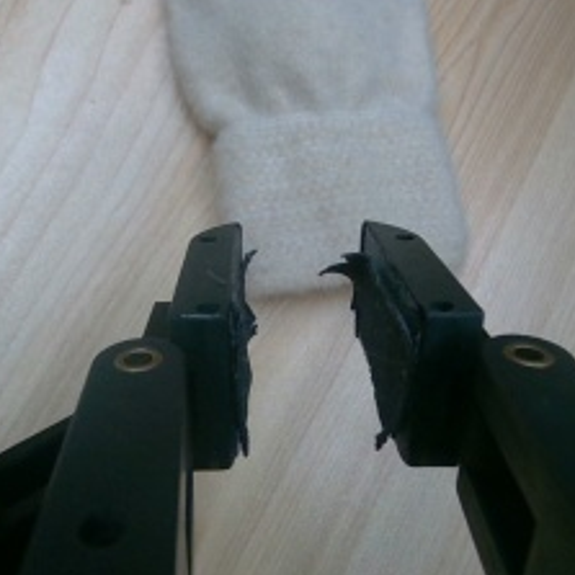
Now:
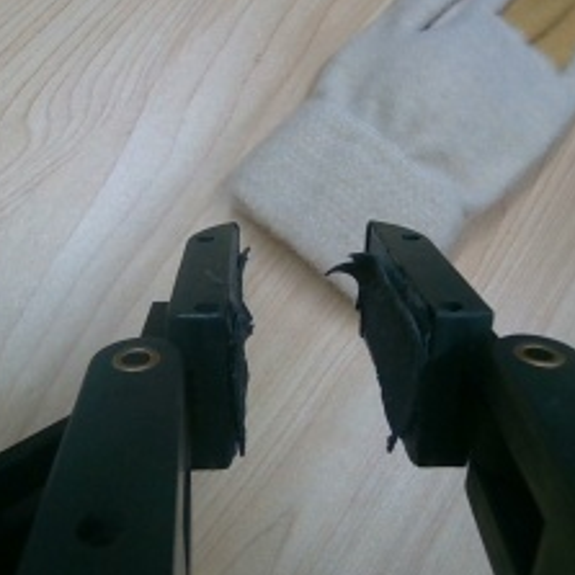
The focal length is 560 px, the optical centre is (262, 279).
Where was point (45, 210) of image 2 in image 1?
out of view
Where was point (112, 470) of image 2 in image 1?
on the gripper
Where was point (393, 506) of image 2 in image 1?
[310, 506]
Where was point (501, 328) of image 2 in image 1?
hidden
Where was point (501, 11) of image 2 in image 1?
out of view
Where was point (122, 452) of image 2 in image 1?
on the gripper
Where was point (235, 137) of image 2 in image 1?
[103, 99]
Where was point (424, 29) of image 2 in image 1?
out of view
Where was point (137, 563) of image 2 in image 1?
on the gripper
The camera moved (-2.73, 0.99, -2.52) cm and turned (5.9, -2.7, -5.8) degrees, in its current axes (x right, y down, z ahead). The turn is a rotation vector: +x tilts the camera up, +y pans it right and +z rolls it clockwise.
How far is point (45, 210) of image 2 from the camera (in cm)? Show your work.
In image 1: out of view, so can't triangulate
Depth by eye ≈ 19.2 cm
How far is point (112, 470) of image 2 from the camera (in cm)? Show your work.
In image 1: it moves with the camera, so can't triangulate
Depth by eye ≈ 5.8 cm
